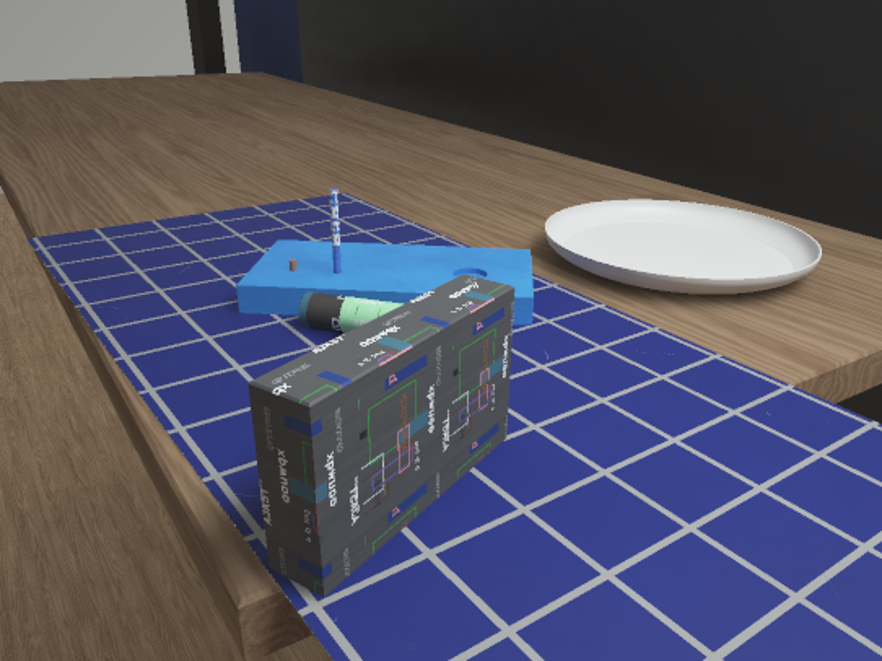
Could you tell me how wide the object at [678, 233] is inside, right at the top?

19.5 cm

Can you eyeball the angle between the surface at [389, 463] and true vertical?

0 deg

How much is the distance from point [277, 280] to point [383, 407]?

23.7 cm

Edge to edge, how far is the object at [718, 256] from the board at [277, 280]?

2.2 cm

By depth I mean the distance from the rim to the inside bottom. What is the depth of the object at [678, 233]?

1.6 cm

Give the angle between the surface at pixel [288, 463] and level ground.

90 deg

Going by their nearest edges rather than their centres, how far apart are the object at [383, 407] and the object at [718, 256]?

19.5 cm

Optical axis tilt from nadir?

66 deg

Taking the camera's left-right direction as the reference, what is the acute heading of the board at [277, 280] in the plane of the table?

5 deg

